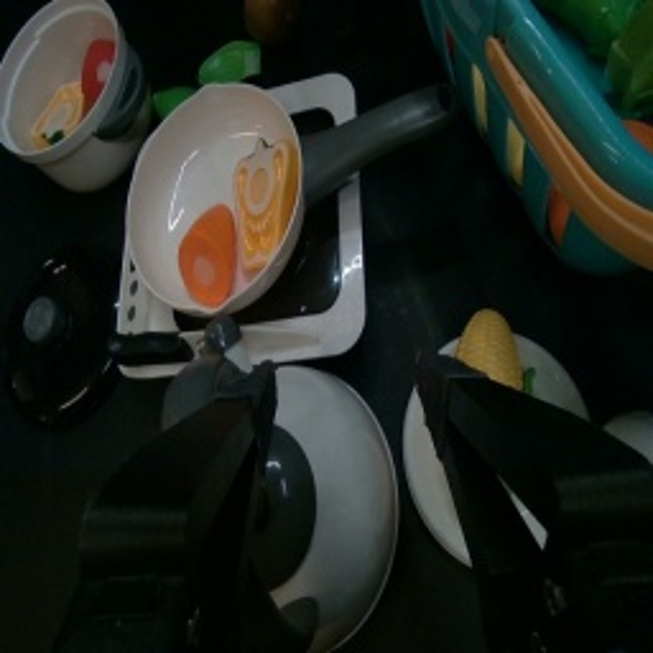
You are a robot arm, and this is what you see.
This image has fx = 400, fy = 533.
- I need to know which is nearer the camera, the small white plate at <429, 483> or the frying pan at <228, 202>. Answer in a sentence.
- Between the small white plate at <429, 483> and the frying pan at <228, 202>, the lens is nearest to the small white plate.
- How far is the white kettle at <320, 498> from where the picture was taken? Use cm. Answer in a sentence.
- Seen from the camera, the white kettle at <320, 498> lies at a depth of 18.7 cm.
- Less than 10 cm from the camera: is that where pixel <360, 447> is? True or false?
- false
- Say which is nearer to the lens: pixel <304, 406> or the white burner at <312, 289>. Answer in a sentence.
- Between pixel <304, 406> and the white burner at <312, 289>, the one that comes first in depth is pixel <304, 406>.
